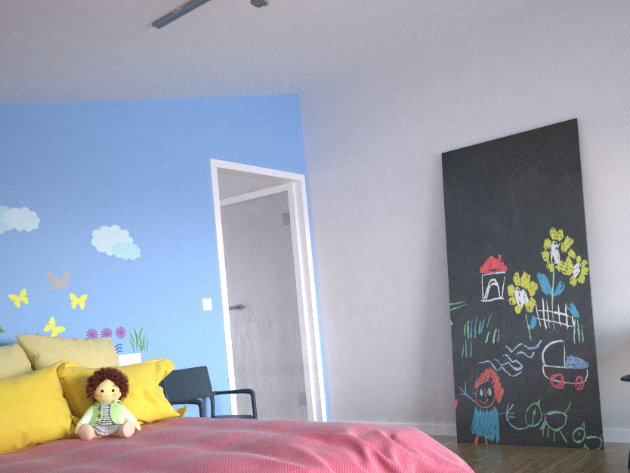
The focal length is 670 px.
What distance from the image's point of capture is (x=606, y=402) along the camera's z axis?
4.02 m

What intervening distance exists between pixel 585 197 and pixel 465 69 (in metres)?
1.26

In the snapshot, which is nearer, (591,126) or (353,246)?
(591,126)

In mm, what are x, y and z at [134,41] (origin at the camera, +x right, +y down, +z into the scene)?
(-833, -899, 3184)

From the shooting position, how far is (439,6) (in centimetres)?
392

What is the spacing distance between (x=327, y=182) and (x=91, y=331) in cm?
236

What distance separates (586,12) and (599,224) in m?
1.32

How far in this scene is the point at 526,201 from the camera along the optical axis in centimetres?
434

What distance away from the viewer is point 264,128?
5345 millimetres

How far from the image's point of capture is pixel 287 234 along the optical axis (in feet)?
18.5

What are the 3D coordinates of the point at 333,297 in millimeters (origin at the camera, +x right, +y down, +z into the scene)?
(151, 496, 5428)

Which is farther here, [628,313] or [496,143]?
[496,143]

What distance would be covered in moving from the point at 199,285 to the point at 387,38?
2.06 meters

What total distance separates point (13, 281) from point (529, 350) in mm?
3071

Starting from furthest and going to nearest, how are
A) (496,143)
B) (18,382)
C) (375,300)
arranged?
(375,300), (496,143), (18,382)

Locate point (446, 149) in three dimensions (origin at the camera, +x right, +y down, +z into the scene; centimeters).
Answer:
(94, -62, 483)

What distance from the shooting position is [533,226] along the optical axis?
4.29 m

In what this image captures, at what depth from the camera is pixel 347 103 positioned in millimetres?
5419

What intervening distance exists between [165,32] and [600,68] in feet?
8.67

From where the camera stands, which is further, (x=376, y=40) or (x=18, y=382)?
(x=376, y=40)

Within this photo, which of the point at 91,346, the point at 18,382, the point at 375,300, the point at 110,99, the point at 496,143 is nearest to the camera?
the point at 18,382

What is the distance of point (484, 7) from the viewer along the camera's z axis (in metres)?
4.21

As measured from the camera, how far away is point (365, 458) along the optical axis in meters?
2.30
